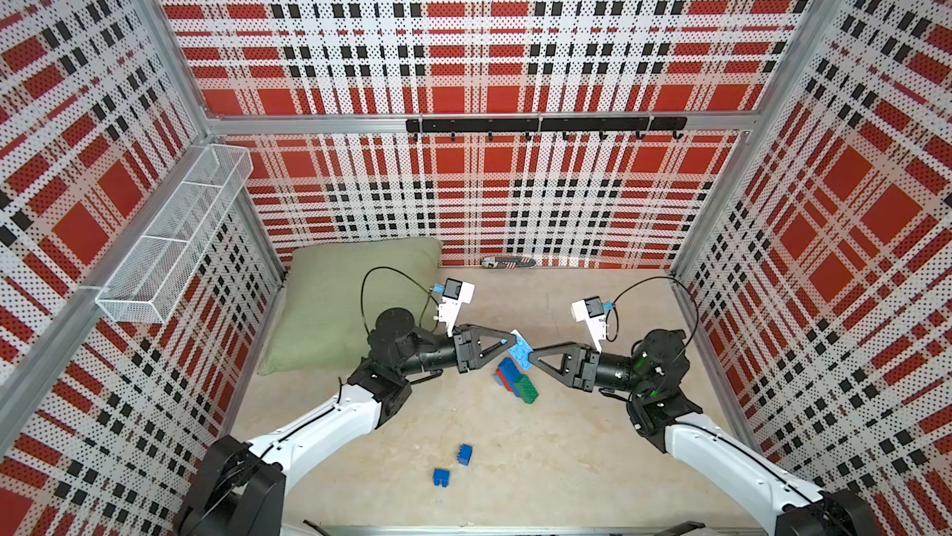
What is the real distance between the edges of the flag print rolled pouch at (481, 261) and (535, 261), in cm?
15.7
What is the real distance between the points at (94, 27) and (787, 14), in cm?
118.5
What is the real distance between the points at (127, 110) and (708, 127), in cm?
114.3
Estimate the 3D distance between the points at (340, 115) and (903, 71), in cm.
97.4
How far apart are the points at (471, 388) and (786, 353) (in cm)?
66.8
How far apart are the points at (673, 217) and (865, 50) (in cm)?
48.6
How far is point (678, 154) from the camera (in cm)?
100.4
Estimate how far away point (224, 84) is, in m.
0.866
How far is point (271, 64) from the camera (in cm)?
83.7
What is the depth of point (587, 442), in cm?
91.3
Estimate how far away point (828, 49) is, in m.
0.769
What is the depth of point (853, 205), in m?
0.720
